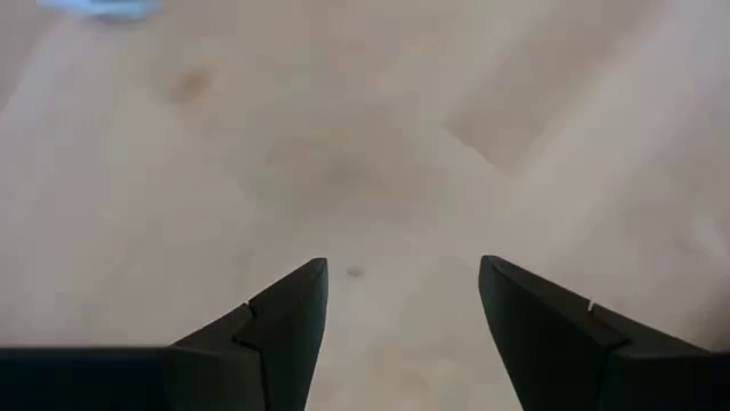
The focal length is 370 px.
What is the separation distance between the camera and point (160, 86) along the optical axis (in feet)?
0.609

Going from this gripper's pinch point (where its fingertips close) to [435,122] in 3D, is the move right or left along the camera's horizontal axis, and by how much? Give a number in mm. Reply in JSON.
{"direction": "right", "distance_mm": 24}

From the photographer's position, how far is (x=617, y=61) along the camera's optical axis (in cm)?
18.8

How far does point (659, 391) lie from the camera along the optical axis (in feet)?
0.156

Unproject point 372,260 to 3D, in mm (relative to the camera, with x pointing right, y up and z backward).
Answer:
(2, -30, -204)

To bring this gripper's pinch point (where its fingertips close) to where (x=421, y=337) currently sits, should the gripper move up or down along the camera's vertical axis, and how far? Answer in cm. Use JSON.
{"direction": "down", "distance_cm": 5.7}

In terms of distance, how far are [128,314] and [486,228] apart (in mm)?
207

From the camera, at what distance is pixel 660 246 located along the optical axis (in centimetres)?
20.6

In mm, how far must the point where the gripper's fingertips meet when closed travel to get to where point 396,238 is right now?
93

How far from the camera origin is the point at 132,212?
19.7 centimetres

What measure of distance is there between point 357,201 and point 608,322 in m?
0.143

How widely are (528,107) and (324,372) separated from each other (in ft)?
0.612

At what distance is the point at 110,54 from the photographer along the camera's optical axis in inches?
7.20

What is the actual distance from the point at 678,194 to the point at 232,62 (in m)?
0.249

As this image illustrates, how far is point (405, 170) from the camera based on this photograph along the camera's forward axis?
0.196m

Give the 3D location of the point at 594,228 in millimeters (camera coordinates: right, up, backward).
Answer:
(127, -12, -204)

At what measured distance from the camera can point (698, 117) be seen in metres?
0.194

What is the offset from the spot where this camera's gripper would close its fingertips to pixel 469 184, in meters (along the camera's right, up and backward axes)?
(0.044, 0.031, -0.089)

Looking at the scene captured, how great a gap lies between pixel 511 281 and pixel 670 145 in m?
0.177

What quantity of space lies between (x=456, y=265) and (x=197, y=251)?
0.470 feet

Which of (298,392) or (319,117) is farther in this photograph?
(319,117)

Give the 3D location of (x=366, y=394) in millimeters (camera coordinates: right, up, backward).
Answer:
(-1, -112, -219)

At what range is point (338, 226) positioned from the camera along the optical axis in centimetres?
20.0

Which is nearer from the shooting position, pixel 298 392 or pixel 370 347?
pixel 298 392

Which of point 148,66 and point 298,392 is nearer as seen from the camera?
point 298,392
